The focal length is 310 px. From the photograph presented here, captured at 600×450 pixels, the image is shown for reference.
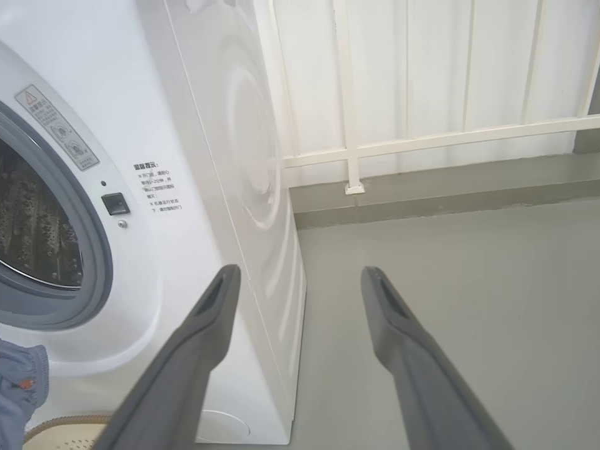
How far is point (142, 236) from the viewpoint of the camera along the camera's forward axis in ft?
0.994

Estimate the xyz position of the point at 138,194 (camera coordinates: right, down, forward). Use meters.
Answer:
(-0.139, -0.027, 0.261)

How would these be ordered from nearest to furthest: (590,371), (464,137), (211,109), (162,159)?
(162,159)
(211,109)
(590,371)
(464,137)

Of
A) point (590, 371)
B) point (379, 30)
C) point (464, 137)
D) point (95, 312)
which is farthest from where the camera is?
point (464, 137)

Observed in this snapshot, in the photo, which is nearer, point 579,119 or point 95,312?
point 95,312

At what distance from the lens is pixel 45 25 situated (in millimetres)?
199

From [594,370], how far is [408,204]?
57.2 centimetres

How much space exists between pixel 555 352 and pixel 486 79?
2.372 feet

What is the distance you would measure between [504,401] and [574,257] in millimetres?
435

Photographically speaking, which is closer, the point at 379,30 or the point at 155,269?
the point at 155,269

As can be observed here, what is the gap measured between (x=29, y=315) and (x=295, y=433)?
0.438 metres

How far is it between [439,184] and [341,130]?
14.16 inches

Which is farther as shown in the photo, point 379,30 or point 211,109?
point 379,30

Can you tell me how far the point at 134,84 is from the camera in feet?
0.705

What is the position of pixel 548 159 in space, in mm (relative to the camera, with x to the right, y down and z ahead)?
(816, -214, 999)

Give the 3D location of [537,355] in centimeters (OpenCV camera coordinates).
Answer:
(42.1, 23.2, 53.9)

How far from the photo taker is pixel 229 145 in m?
0.328

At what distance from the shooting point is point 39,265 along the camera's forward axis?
0.518 metres

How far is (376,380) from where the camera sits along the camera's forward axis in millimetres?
552

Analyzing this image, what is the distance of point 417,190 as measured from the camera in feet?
3.231

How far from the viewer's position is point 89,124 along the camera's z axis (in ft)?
0.766

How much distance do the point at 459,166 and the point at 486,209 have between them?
198mm

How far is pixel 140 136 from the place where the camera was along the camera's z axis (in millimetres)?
235
